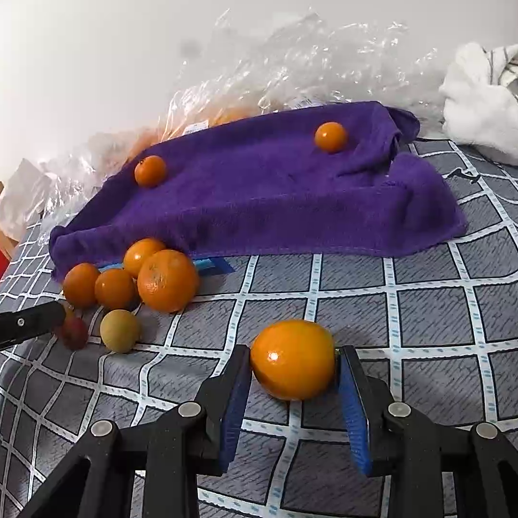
Query: which way does the purple towel at (252, 186) need to move to get to the pale yellow fruit at (121, 329)? left or right?
Result: Left
Query: As the frame is displayed, does the orange at (292, 355) sit down or up from the purple towel at (252, 186)?
Result: Down
Query: vertically in the picture, does the white cloth at (493, 112) go down or up to reach the orange at (292, 355)?
Result: Down
Query: For grasp planning: is the width of the orange at (292, 355) more than 4.5 cm? Reply YES or NO.
Result: NO
Query: To sit in the horizontal centre of the image, should the white cloth at (493, 112) move right or left?
Result: Left
Query: Does the pale yellow fruit at (121, 329) have to move farther from or closer to the camera to get to the purple towel at (252, 186)?
Result: Farther
Query: quick one: does the white cloth at (493, 112) move right or left to get to the orange at (292, 355)?
Result: Left
